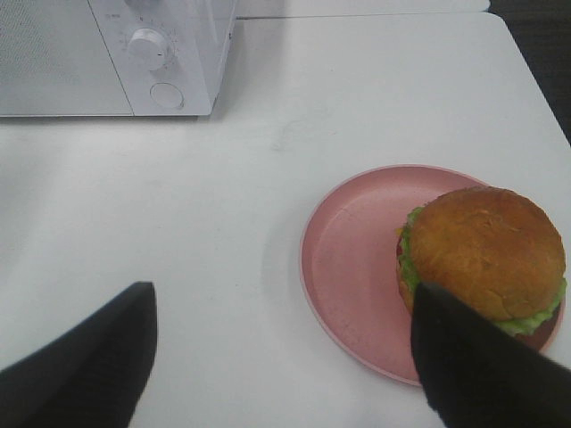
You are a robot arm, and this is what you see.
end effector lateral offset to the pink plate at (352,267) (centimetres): right 6.5
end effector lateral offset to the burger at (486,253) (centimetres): right 13.5
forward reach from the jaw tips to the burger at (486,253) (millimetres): 157
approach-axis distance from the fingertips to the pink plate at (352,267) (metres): 0.245
